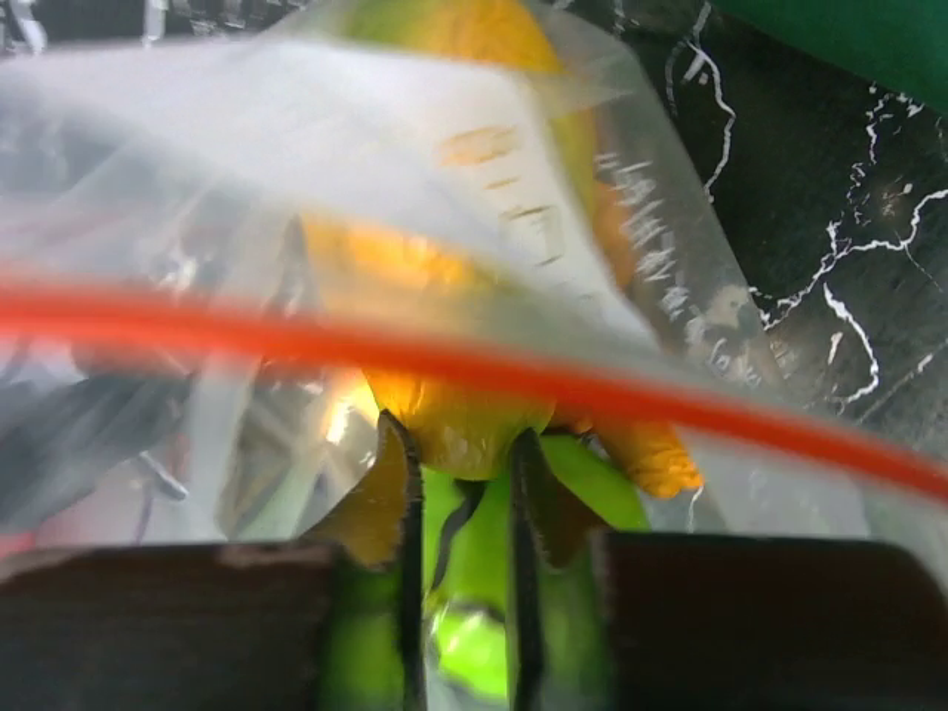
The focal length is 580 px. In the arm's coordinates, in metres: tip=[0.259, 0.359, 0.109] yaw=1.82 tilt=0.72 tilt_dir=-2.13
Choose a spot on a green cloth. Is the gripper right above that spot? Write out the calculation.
Green cloth: pixel (890, 43)
Going straight down, the gripper lands at: (608, 330)
Gap right in the picture: about 0.073 m
Gap up in the picture: about 0.094 m
Picture right, in the arm's axes = (cos(yaw), sin(yaw)) = (cos(1.82), sin(1.82)) = (-0.247, 0.969)
Picture up, in the arm's axes = (-sin(yaw), cos(yaw)) = (-0.969, -0.247)
Move = gap right * picture right + gap up * picture up = 0.073 * (-0.247, 0.969) + 0.094 * (-0.969, -0.247) = (-0.109, 0.048) m
Goal = tip + move = (0.259, 0.359) + (-0.109, 0.048) = (0.150, 0.407) m
Distance to move = sqrt((-0.109)^2 + 0.048^2) = 0.119 m
Lined up (within 0.02 m)? 0.119 >= 0.02, so no
